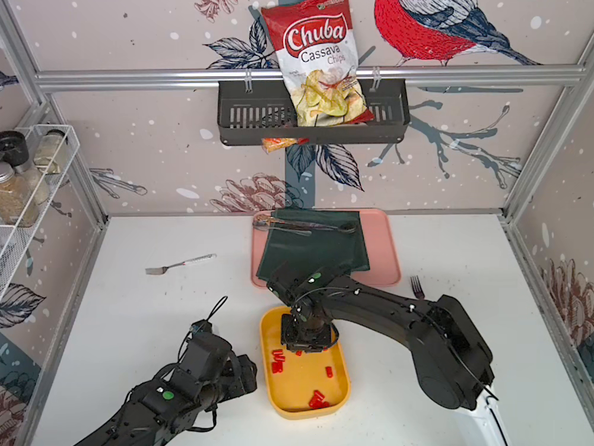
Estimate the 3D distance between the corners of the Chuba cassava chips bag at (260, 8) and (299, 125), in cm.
22.9
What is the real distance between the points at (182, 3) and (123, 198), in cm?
56.6
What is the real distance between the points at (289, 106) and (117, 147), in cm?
49.3
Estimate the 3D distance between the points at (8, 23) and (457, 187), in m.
1.14
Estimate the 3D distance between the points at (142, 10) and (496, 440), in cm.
99.1
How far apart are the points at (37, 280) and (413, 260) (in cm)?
92.3
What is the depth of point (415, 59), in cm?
96.4
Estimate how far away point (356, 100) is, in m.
0.90
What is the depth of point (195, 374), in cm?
63.9
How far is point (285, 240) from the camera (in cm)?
117.8
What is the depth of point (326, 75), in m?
0.86
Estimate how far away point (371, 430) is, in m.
0.86
